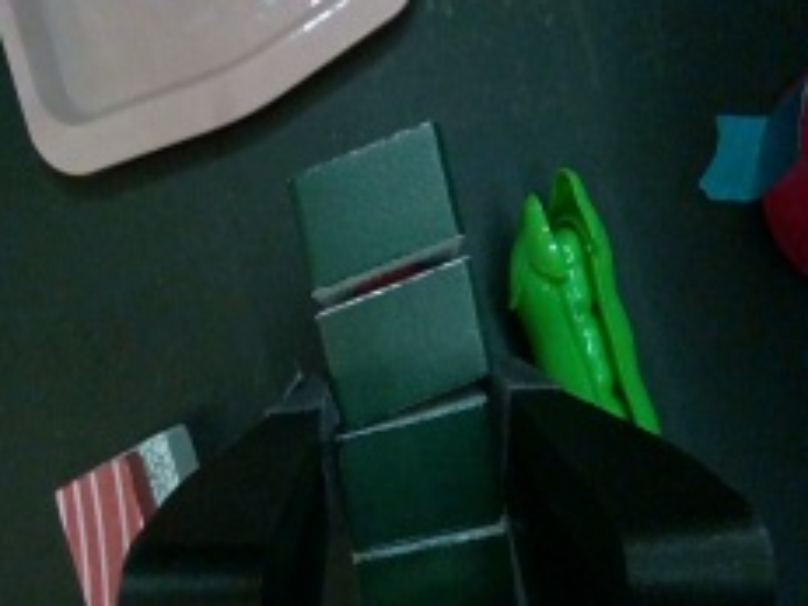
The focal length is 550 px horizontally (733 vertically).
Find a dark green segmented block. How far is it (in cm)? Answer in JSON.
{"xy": [431, 474], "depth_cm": 11.8}
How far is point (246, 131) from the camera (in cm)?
20.1
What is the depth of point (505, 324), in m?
0.197
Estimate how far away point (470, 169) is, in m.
0.202
